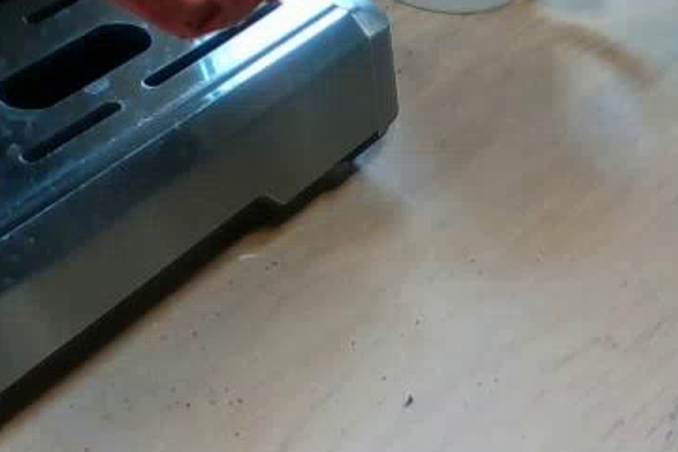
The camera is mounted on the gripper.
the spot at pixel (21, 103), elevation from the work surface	5 cm
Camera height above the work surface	25 cm
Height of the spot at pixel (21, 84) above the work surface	5 cm
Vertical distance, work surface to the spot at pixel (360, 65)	4 cm
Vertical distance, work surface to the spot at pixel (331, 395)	0 cm
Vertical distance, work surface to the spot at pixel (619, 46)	0 cm
